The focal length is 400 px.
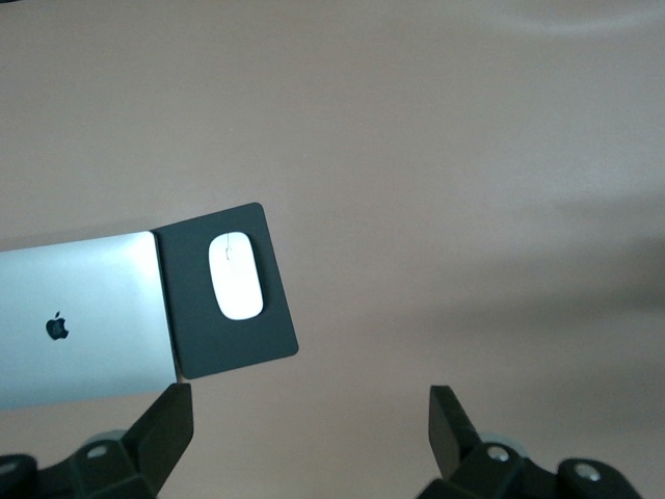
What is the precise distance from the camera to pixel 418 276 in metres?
0.522

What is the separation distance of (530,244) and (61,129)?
2.085 feet

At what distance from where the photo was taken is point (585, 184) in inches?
20.14

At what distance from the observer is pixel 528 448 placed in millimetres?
524

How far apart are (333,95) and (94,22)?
0.332m

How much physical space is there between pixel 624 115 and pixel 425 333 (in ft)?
1.232

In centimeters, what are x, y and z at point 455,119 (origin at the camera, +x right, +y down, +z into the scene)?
(15.4, -17.3, 51.5)

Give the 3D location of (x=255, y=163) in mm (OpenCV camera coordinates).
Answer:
(-105, -118, 525)

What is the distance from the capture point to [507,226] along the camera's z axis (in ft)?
1.695

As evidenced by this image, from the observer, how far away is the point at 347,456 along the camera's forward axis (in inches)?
20.96

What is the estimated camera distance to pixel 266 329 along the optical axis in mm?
530

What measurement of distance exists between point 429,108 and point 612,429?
480 millimetres

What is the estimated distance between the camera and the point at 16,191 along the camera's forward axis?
0.537 meters

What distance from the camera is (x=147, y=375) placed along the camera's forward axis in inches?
20.91

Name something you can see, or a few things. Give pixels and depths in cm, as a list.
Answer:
- laptop (83, 322): 53.2 cm
